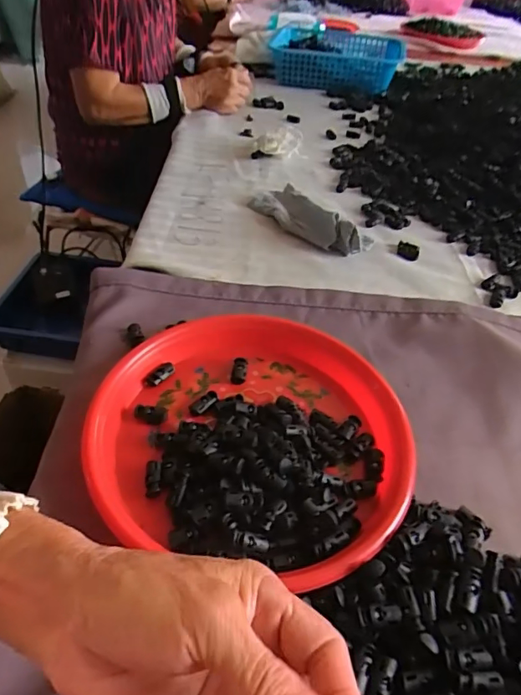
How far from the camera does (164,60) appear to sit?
3.431ft

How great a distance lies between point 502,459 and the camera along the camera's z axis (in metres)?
0.427

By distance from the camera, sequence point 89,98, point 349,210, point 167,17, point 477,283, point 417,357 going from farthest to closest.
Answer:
1. point 167,17
2. point 89,98
3. point 349,210
4. point 477,283
5. point 417,357

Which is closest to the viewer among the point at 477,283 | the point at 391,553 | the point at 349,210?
the point at 391,553

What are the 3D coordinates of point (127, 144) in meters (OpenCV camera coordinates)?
(-0.268, -0.409, 0.979)

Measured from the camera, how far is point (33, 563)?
7.94 inches

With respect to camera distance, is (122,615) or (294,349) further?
(294,349)

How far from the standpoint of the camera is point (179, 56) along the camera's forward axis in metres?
1.106

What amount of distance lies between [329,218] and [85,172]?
679 millimetres

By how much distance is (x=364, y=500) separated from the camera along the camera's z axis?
394 millimetres

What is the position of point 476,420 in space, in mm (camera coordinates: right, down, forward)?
(196, 66, 451)

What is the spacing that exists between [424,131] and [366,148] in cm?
10.5

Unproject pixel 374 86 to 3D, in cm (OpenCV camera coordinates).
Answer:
(25.3, -58.1, 109.5)

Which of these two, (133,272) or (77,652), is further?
(133,272)

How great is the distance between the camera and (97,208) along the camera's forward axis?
1.102 meters

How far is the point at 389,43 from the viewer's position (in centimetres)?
119.2

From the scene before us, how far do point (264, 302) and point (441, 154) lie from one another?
1.471ft

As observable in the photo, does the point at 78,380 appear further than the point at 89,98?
No

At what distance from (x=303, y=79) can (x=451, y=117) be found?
1.372ft

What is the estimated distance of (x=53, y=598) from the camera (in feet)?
0.630

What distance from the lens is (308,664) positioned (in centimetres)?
19.0

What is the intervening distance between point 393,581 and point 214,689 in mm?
163

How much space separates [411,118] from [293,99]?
0.287 m
